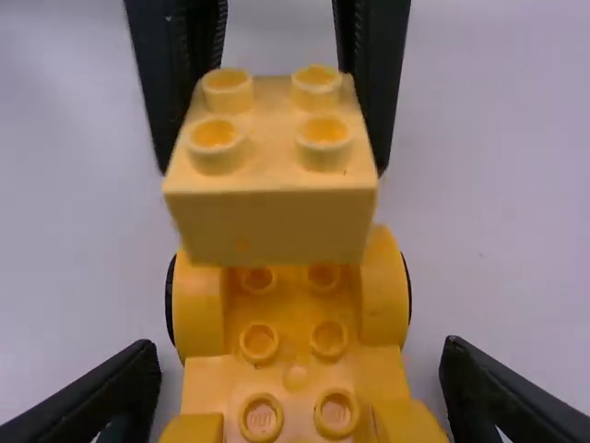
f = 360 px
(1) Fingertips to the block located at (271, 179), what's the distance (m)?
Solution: 0.057 m from the fingertips.
